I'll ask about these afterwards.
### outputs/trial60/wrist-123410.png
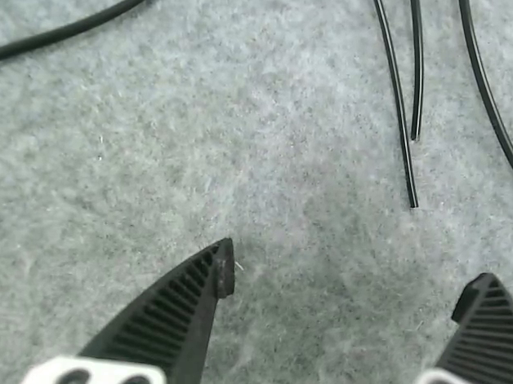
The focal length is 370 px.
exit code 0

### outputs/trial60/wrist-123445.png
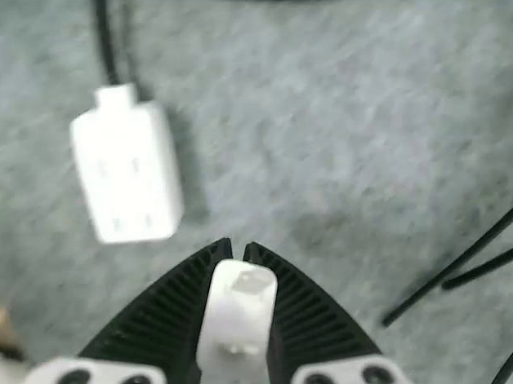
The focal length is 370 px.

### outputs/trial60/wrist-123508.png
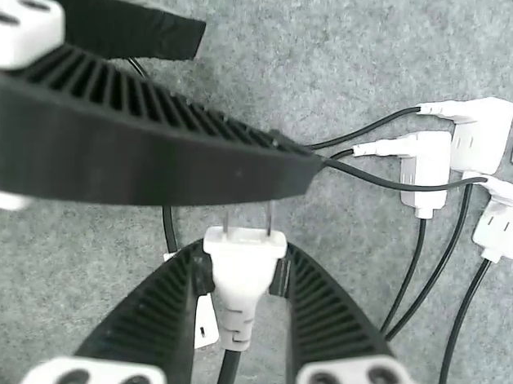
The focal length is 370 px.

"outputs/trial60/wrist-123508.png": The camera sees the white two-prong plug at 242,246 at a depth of 114mm.
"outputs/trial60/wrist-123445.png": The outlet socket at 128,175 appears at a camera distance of 134mm.
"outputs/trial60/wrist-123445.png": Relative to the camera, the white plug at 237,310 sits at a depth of 94mm.
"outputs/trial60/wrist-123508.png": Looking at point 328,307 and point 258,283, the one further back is point 258,283.
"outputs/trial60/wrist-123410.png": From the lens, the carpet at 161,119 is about 147mm away.
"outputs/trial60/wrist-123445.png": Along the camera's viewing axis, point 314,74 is 136mm out.
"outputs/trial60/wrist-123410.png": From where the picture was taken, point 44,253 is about 127mm away.
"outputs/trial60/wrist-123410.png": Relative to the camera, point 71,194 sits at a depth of 133mm.
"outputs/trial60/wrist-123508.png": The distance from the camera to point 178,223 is 225mm.
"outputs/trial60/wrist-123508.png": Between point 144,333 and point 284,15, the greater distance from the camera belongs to point 284,15.
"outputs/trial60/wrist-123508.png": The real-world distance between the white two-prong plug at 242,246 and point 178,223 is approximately 119mm.
